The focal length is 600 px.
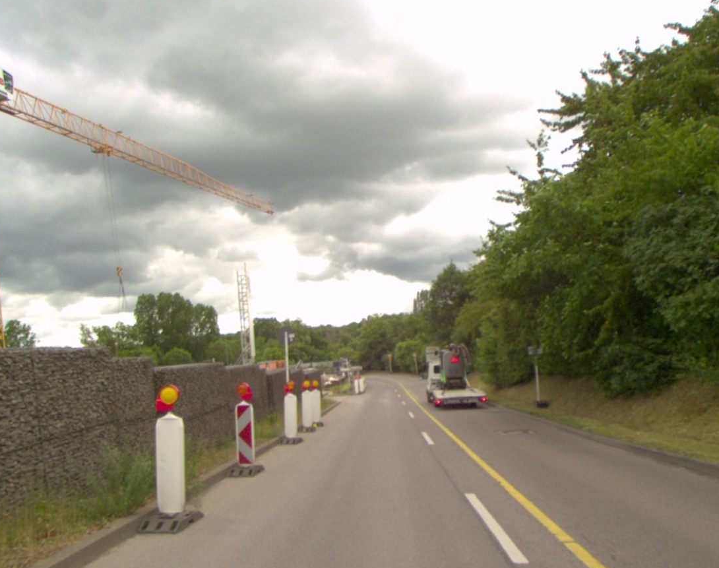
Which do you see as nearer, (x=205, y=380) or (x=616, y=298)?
(x=205, y=380)

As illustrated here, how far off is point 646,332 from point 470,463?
316 inches

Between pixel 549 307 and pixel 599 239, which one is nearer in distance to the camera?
pixel 549 307

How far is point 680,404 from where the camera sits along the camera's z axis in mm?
13924

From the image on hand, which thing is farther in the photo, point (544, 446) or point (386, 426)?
point (386, 426)

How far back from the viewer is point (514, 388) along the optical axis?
102ft

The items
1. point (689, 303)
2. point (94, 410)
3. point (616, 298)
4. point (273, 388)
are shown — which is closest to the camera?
point (94, 410)

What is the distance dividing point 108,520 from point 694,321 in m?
11.7

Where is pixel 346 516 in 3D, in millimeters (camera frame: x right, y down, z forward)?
(-145, 2836, 6986)

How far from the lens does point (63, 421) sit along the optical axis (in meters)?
6.97

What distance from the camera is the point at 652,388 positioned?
15.6m

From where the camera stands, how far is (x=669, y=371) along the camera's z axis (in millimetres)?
15430

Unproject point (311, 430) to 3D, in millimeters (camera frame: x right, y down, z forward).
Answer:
(-1416, 4471, 17799)

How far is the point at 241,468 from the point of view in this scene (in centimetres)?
982

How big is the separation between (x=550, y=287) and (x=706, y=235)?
621 cm

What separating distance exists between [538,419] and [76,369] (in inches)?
574

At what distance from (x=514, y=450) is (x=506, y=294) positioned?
808cm

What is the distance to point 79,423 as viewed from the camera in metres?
7.36

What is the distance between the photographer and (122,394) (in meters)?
9.07

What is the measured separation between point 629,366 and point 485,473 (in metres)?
7.73

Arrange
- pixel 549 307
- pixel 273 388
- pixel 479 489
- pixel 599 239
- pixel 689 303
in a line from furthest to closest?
pixel 273 388 > pixel 599 239 > pixel 549 307 > pixel 689 303 > pixel 479 489

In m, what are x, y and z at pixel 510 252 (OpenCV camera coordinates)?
(5.43, -1.01, 21.74)

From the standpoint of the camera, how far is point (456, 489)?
8465 millimetres
